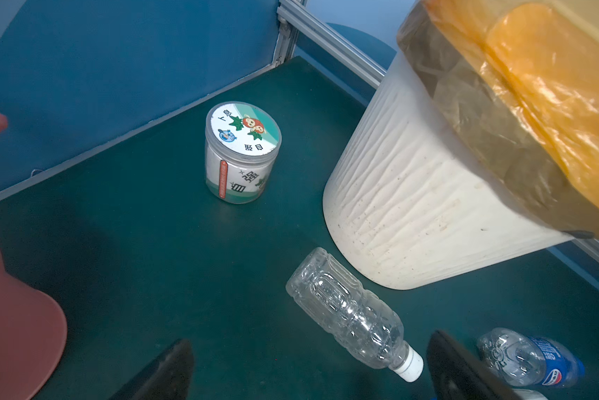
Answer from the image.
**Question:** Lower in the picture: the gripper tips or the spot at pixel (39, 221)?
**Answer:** The gripper tips

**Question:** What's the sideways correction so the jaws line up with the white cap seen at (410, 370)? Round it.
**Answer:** Right: 4 in

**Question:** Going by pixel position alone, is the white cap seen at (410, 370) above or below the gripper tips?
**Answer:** Below

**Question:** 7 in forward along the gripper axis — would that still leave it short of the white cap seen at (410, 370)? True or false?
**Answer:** False

